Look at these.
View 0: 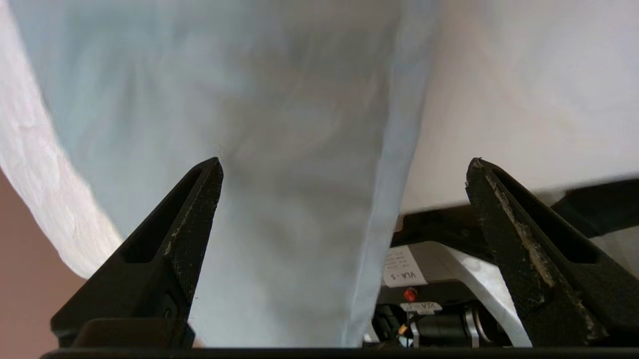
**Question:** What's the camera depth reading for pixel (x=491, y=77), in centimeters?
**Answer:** It's roughly 21 centimetres from the lens.

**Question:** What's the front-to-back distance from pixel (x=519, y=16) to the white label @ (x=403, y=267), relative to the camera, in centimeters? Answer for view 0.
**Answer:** My estimate is 48 centimetres.

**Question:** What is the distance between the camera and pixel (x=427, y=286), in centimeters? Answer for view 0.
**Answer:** Roughly 65 centimetres.

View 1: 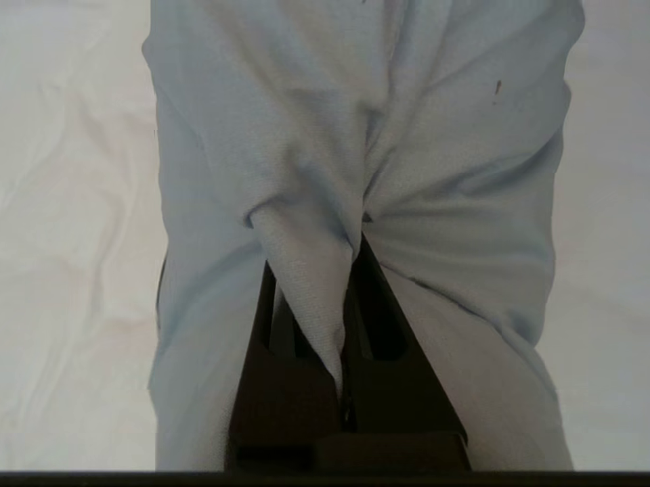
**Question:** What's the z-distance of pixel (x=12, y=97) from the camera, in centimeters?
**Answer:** I'd say 65 centimetres.

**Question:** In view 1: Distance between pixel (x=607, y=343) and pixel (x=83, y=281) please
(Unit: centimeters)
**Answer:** Straight line: 57 centimetres.

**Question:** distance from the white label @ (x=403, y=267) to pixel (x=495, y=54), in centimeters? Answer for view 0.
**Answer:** 53 centimetres

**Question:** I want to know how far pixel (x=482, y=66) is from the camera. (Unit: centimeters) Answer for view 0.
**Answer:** It's about 21 centimetres away.

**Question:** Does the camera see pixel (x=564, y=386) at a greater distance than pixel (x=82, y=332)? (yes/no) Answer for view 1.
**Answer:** no

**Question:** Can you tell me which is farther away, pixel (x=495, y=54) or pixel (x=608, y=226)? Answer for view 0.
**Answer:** Looks like pixel (x=608, y=226).

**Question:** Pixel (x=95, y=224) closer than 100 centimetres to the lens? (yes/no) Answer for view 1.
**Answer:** yes

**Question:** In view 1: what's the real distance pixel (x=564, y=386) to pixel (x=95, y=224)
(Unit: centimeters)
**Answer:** My estimate is 55 centimetres.

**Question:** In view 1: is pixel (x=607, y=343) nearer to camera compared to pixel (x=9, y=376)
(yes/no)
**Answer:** yes

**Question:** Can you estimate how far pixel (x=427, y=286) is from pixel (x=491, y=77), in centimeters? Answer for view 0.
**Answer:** Just about 54 centimetres.

